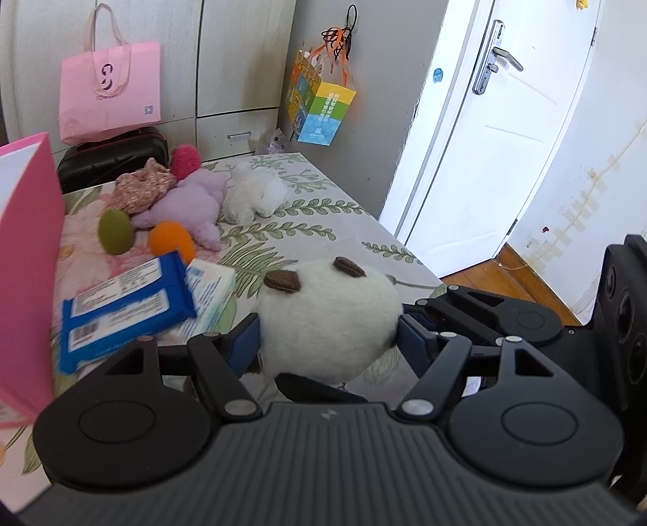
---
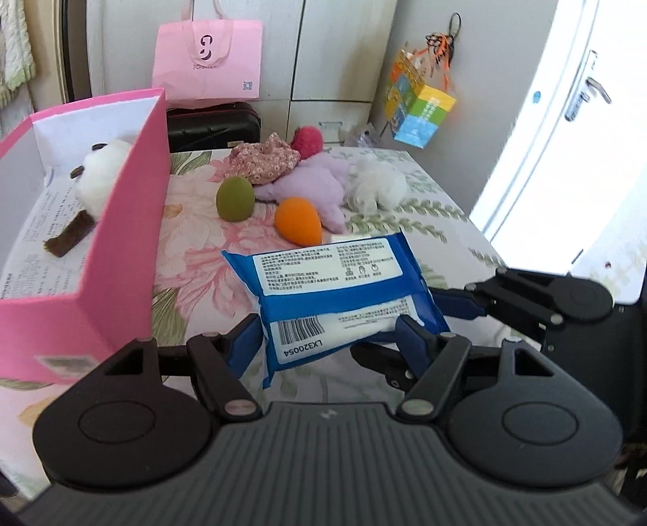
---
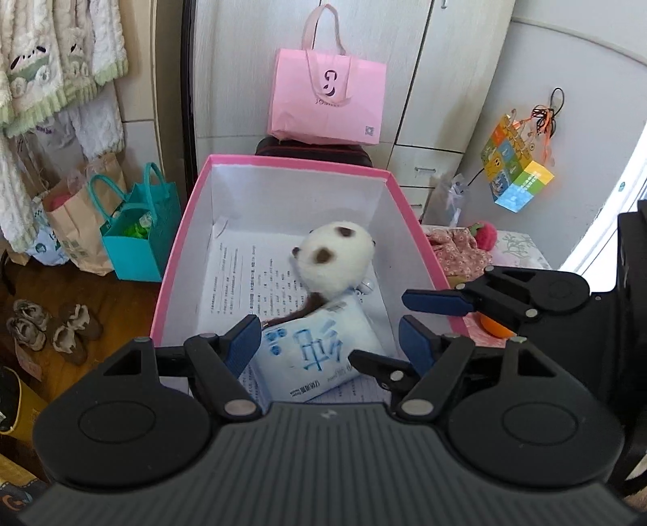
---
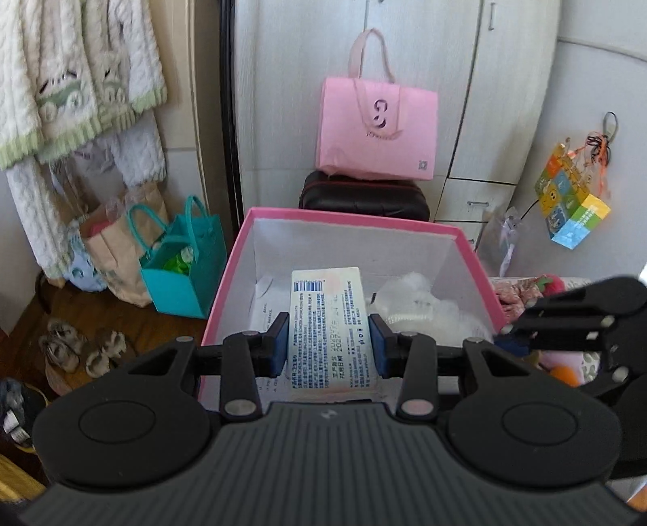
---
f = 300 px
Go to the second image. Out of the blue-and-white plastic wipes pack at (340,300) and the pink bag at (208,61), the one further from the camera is the pink bag.
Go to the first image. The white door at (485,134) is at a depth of 29.6 inches.
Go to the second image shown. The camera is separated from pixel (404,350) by 5.0 inches.
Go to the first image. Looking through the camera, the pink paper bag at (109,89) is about 22.8 inches away.
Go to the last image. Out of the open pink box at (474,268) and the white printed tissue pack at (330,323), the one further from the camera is the open pink box.
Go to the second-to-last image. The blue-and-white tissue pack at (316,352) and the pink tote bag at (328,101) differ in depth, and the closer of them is the blue-and-white tissue pack.
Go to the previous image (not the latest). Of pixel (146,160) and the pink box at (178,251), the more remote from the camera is pixel (146,160).
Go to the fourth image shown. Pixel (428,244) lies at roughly 11.1 inches from the camera.
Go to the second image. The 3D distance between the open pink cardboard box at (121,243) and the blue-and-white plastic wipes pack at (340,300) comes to 5.3 inches.
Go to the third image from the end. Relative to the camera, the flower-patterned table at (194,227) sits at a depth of 11.2 inches.
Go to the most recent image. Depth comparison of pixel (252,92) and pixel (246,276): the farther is pixel (252,92).
